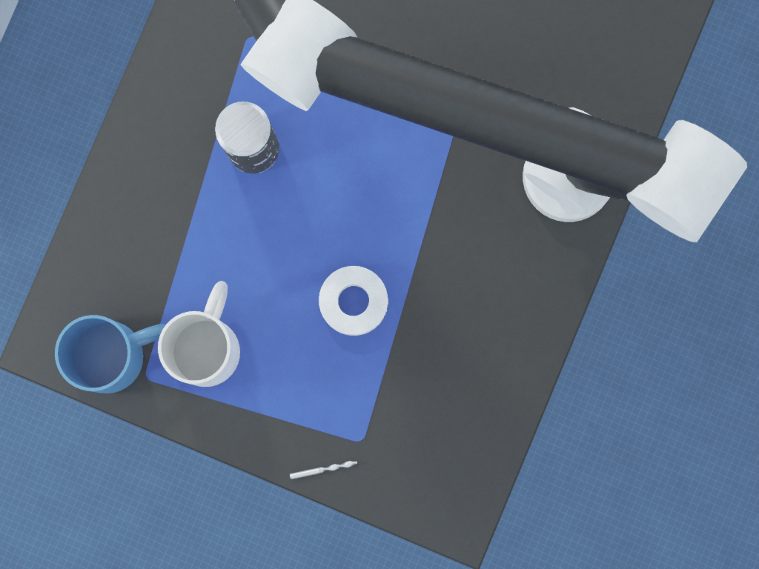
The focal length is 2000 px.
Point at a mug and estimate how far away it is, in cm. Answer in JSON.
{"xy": [200, 344], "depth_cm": 203.1}
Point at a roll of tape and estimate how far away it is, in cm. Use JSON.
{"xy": [347, 281], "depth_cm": 201.8}
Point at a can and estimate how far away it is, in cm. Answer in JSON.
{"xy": [247, 137], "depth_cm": 191.5}
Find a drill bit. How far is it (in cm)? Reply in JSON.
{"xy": [320, 470], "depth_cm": 201.9}
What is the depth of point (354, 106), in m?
2.05
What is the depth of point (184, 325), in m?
2.01
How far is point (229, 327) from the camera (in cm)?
202.7
